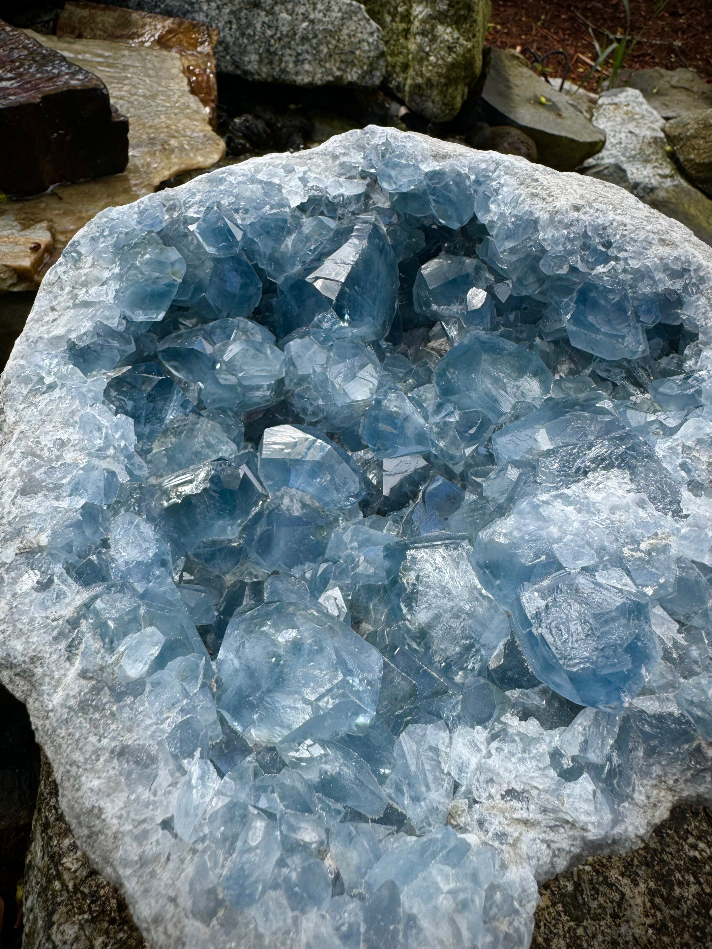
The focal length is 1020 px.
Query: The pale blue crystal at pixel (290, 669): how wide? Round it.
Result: 5cm
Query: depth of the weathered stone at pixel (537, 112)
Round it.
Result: 74cm
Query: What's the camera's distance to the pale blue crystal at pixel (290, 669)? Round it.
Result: 29cm
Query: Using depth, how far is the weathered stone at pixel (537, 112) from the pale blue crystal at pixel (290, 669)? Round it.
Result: 57cm
